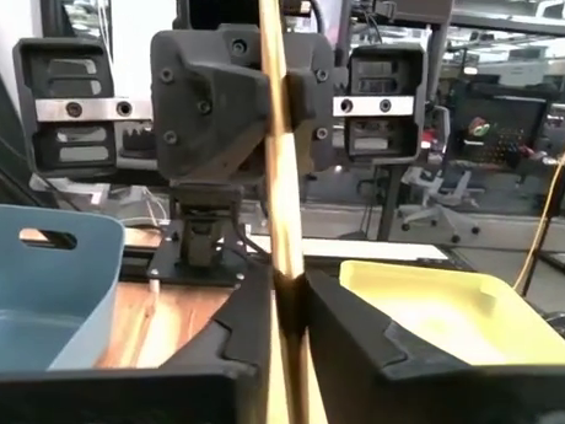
Input: hand lined up w/ the thin gold-tan strip seen at 275,155 to within 0.86 inches?
Output: No.
